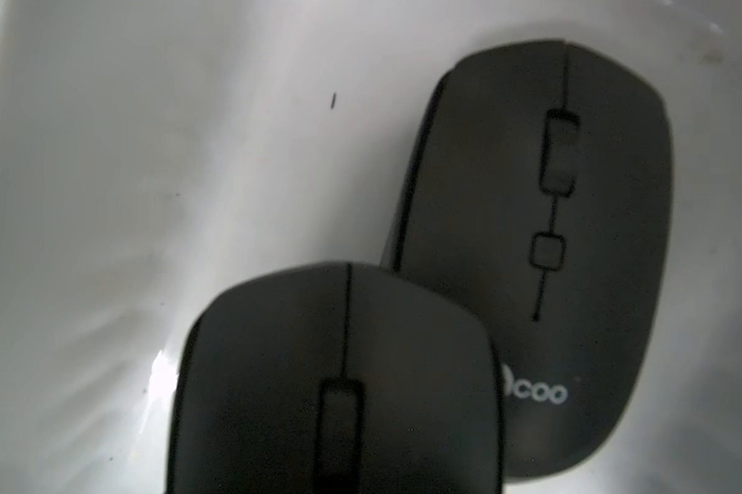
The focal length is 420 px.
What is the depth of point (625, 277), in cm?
9.0
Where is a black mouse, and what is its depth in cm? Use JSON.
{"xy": [529, 230], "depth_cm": 8.8}
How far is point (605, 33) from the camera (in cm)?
10.1
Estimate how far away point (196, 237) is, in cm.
11.5
